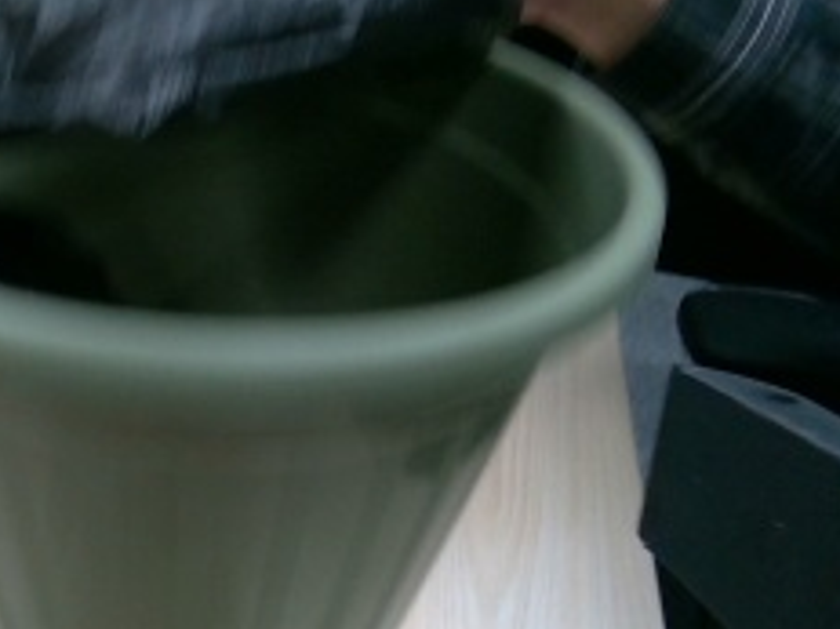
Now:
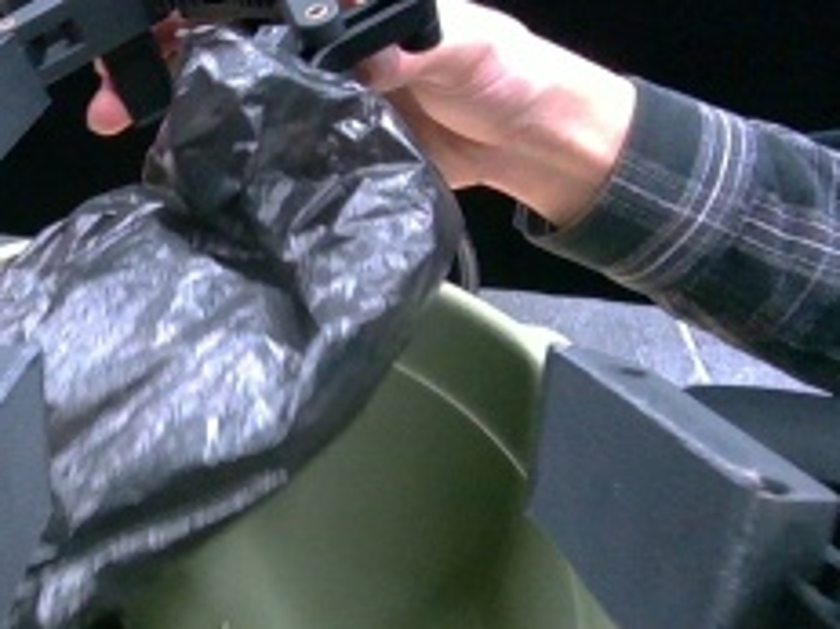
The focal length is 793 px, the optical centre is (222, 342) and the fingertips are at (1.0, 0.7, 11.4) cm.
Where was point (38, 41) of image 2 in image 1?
out of view
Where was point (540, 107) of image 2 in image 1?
out of view
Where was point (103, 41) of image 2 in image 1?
out of view
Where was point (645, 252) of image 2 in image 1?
[686, 92]
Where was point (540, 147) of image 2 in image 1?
out of view
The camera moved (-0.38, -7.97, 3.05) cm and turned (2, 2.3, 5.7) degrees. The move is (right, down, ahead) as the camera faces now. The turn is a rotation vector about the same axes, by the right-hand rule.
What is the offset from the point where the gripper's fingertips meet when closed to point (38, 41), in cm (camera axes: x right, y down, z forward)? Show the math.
In image 1: out of view, so can't triangulate
Depth ≈ 22.1 cm
Right of the camera = (x - centre x) * depth / focal length = (38 - 222) * 22.1 / 793 = -5.1 cm
Down from the camera = (y - centre y) * depth / focal length = (41 - 342) * 22.1 / 793 = -8.4 cm
From the fingertips = (right, down, depth) - fingertips = (-5.1, -8.4, 22.1) - (1.0, 0.7, 11.4) = (-6.1, -9.1, 10.7) cm
Between the fingers? no
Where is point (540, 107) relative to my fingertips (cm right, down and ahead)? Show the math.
In image 1: out of view, so can't triangulate
Depth ≈ 27.0 cm
Right of the camera = (x - centre x) * depth / focal length = (540 - 222) * 27.0 / 793 = 10.8 cm
Down from the camera = (y - centre y) * depth / focal length = (107 - 342) * 27.0 / 793 = -8.0 cm
From the fingertips = (right, down, depth) - fingertips = (10.8, -8.0, 27.0) - (1.0, 0.7, 11.4) = (9.8, -8.7, 15.6) cm
Between the fingers? no
